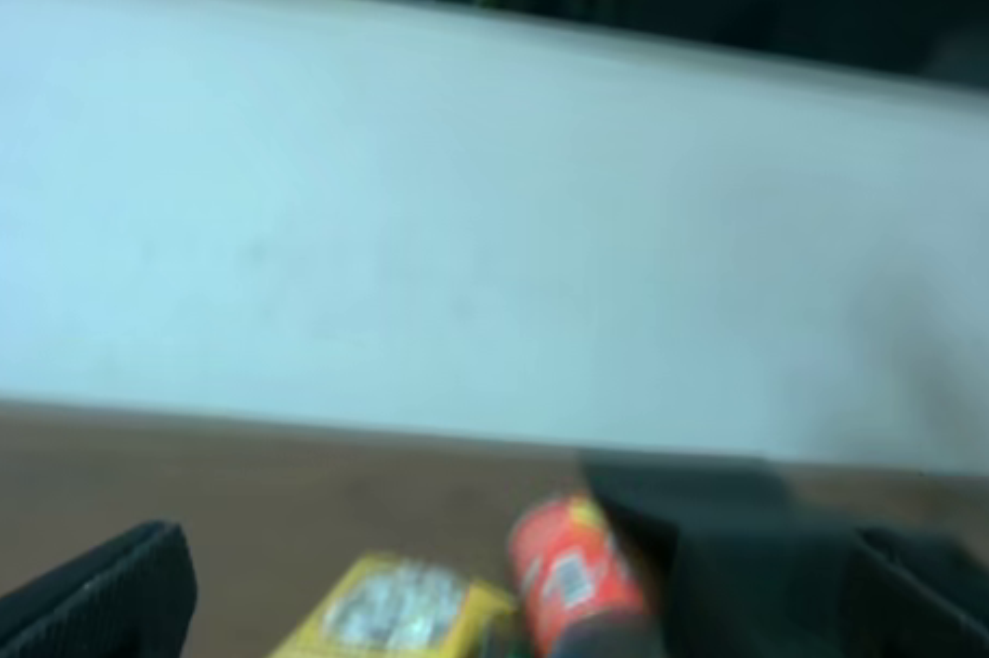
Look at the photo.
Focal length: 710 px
Q: Tell me how much farther the gripper must advance to line up with the yellow packet located at column 386, row 637. Give it in millimetres.
A: 194 mm
Q: How do I reposition the tool tip sideways and up or down so it's aimed at the yellow packet located at column 386, row 637? Give it in millimetres.
A: left 67 mm; down 255 mm
